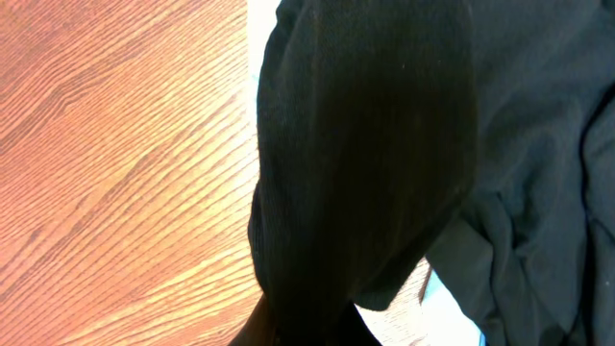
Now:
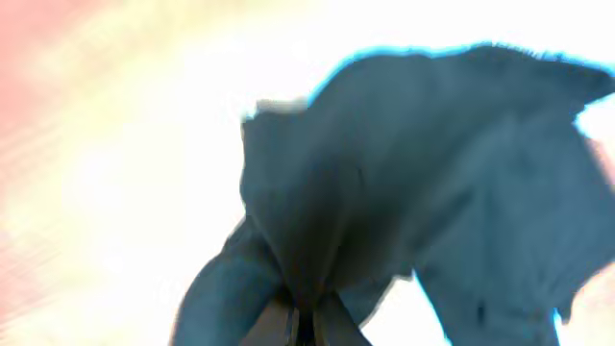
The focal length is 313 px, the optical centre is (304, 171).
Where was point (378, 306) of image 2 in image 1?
out of view
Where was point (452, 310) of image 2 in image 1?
out of view
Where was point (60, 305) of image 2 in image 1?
out of view
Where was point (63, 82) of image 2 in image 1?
out of view
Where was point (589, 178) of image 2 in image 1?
out of view
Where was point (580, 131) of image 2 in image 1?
out of view
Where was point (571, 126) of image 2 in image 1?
out of view
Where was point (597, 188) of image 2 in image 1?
out of view
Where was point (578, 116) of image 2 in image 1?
out of view
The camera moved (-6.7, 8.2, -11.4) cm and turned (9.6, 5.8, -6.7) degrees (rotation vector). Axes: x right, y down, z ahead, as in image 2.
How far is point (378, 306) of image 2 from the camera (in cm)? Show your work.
In image 1: out of view, so can't triangulate
Depth ≈ 37.8 cm
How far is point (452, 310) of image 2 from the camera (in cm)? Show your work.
In image 1: out of view, so can't triangulate
Depth ≈ 36.1 cm
